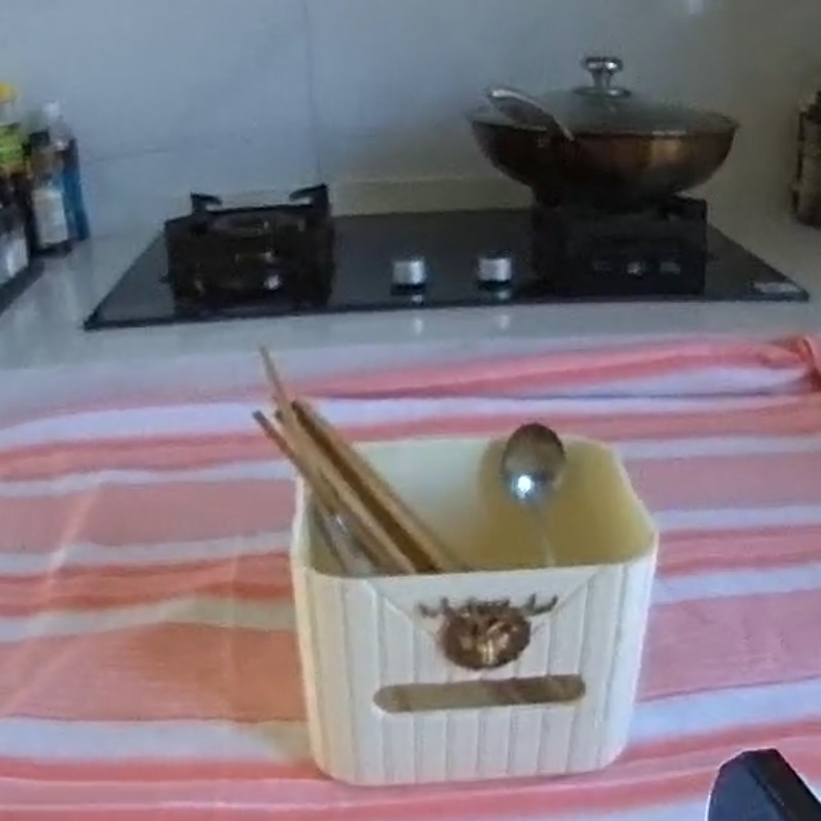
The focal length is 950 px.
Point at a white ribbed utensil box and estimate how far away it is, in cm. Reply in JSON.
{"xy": [498, 671], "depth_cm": 40.4}
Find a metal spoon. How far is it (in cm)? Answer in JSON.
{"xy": [532, 455], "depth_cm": 48.3}
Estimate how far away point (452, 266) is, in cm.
100.6
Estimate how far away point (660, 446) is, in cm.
71.9
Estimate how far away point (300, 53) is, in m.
1.228
